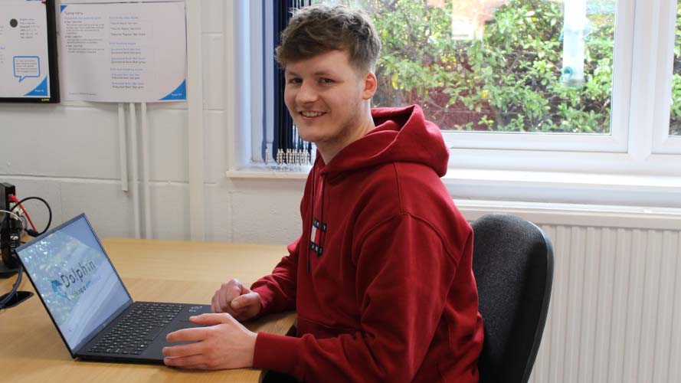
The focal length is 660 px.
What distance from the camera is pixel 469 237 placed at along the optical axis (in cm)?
119

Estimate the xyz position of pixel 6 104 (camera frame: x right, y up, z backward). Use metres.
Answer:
(-1.16, 0.30, -2.28)

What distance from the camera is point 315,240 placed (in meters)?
1.35

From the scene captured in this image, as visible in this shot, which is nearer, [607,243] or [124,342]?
[124,342]

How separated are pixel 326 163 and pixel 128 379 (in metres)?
0.57

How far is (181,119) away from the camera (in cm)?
215

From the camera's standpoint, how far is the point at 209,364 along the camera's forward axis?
3.72 feet

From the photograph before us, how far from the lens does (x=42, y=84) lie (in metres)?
2.21

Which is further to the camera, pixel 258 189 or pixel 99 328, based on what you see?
pixel 258 189

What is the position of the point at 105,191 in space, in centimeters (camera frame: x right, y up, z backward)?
(-80, 0, -224)

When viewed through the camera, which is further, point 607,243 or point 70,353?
point 607,243

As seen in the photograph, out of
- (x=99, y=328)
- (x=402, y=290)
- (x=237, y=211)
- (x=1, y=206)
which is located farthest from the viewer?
(x=237, y=211)

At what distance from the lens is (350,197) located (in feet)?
4.09

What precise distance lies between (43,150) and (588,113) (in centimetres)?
188

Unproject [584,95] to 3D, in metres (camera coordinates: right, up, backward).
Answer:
(0.82, 0.33, -2.22)

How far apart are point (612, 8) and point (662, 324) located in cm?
102

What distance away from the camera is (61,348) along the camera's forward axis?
123cm

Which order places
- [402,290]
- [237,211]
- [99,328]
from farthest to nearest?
[237,211] > [99,328] > [402,290]

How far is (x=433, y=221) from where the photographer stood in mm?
1118

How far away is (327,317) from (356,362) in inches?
7.1

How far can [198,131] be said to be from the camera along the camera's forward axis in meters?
2.12

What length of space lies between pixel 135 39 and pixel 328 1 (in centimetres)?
66

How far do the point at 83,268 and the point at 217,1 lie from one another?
1.06 metres
